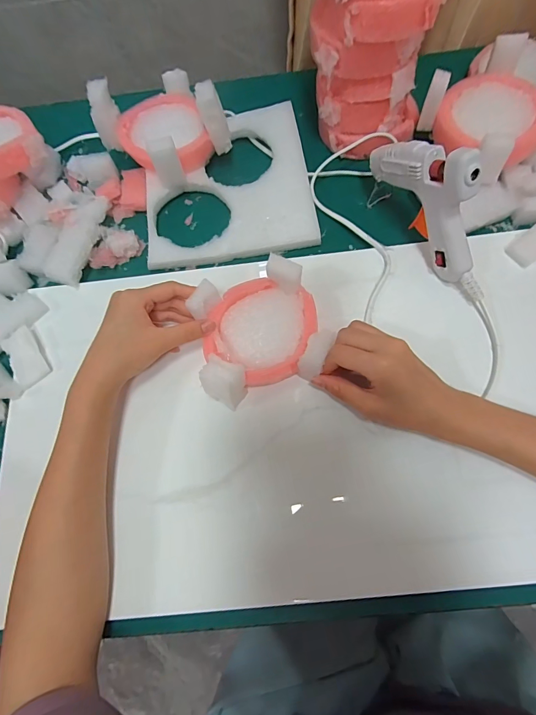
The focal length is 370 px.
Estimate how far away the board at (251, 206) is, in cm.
40.3
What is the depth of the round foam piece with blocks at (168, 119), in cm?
39.8
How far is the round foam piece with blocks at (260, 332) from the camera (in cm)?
31.2
